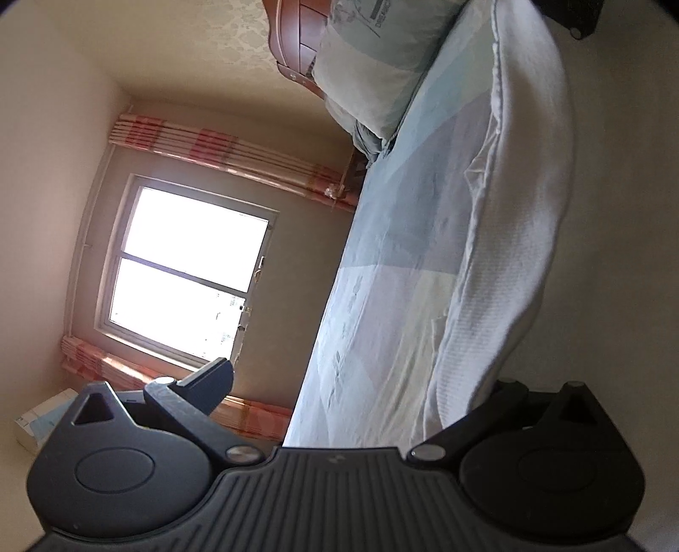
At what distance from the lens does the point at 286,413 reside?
92.41 inches

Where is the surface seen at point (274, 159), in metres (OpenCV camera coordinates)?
(-0.456, -0.937, 2.201)

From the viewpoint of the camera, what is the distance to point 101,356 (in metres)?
2.17

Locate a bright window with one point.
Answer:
[186, 271]

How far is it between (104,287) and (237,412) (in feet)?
5.38

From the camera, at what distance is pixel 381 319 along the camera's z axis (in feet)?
1.66

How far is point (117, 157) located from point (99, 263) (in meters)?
0.95

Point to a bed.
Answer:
(382,297)

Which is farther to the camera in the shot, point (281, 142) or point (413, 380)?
point (281, 142)

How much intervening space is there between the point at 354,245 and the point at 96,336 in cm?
261.3

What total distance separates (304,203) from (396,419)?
2202mm

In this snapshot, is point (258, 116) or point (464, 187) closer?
point (464, 187)

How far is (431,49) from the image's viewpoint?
576 mm

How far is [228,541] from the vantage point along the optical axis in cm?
3.8

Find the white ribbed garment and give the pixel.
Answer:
(517,254)

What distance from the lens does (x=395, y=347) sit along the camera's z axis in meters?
0.41

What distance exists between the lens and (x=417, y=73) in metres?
0.66

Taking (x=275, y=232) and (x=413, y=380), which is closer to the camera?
(x=413, y=380)

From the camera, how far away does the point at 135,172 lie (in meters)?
2.22

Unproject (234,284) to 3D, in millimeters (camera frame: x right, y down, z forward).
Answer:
(-819, -13, 2486)
